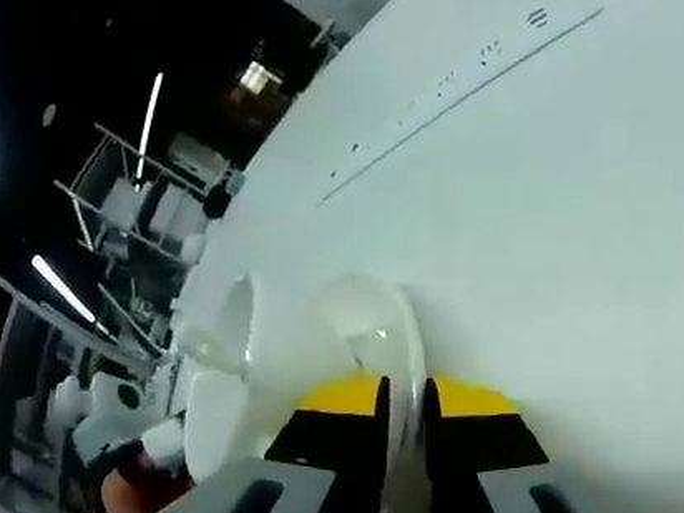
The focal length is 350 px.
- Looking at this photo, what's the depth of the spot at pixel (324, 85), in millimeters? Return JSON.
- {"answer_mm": 692}
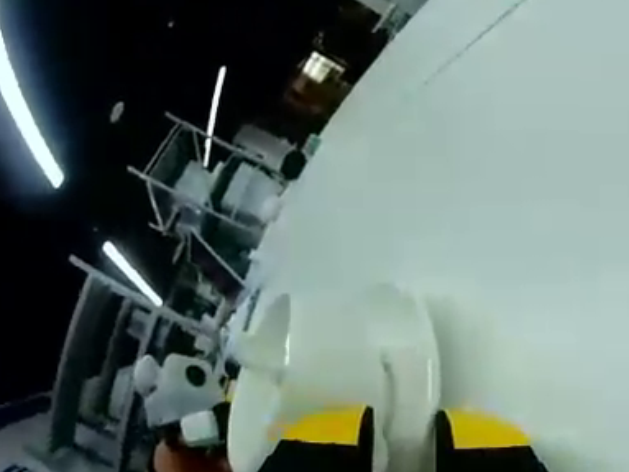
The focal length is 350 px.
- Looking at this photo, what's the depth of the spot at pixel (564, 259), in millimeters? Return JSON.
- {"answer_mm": 108}
